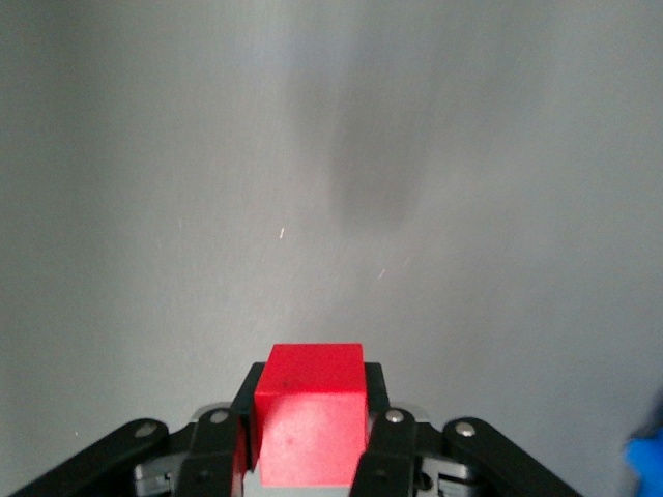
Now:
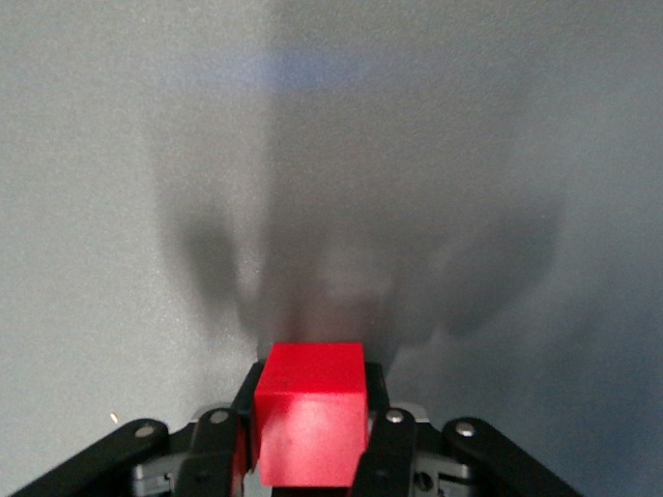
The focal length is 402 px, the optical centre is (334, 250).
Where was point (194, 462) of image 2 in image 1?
on the gripper
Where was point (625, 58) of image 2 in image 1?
[544, 405]
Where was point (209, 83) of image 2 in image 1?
hidden
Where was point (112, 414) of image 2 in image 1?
out of view
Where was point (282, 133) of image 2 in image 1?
hidden
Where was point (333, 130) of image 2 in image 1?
hidden
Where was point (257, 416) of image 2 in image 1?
on the gripper
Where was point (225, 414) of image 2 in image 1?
on the gripper
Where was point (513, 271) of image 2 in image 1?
hidden
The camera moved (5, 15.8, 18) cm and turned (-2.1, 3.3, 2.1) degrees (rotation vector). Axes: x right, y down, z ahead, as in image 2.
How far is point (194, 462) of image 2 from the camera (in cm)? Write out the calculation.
Same point in image 1: it moves with the camera, so can't triangulate
Depth by eye ≈ 9.0 cm
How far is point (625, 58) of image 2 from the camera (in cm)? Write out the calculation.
Same point in image 1: (544, 405)
Lens distortion: small
Corrected for the turn = (544, 405) rotated by (2.1, -3.3, -2.1) degrees = (518, 377)
Shift in y = 377 - 58 = 319 px
Pixels from centre = 377 - 250 = 127 px
Depth = (focal length * move down - pixels from centre * move ahead) / shift = (402 * 15.8 - 127 * 18) / 319 = (6351.6 - 2286) / 319 = 4065.6 / 319 = 12.7 cm
